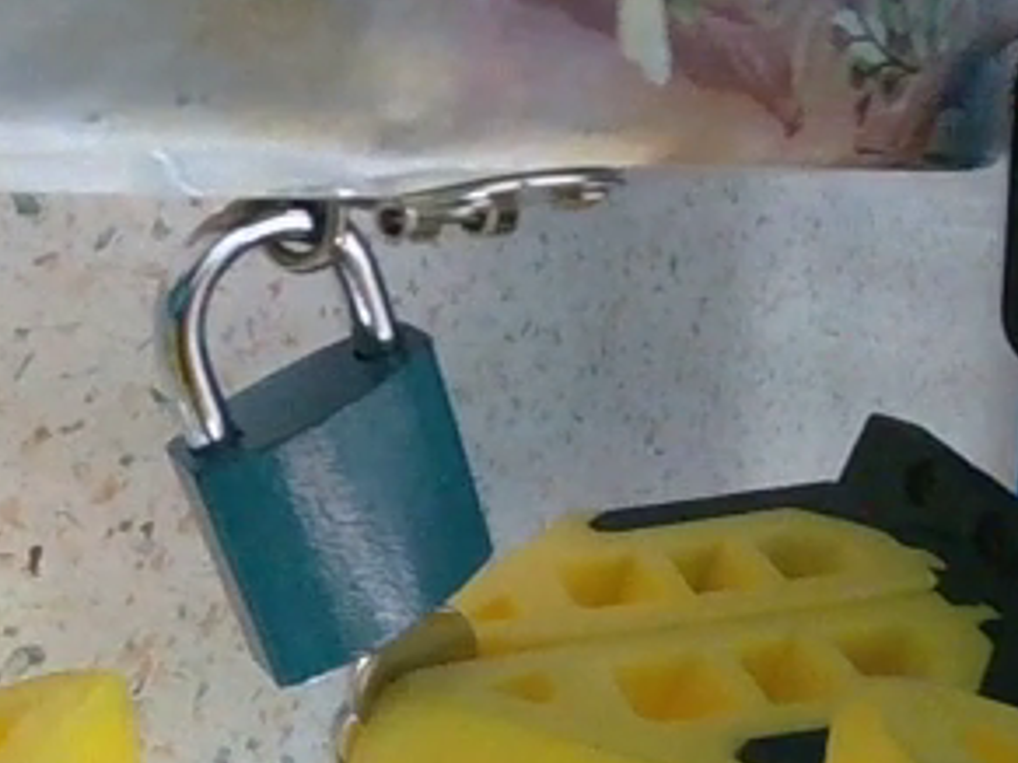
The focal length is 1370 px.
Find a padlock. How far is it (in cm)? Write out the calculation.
Location: (334, 484)
Edges: (182, 482), (440, 374)
Span in the image = √((440 - 182)² + (482 - 374)²) = 280 px
Real span ≈ 2.4 cm
Depth = focal length × real span / span in the image = 1370 × 2.4 / 280 = 11.7 cm
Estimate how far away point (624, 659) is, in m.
0.135
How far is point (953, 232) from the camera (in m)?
0.489
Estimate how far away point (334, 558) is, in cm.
11.5
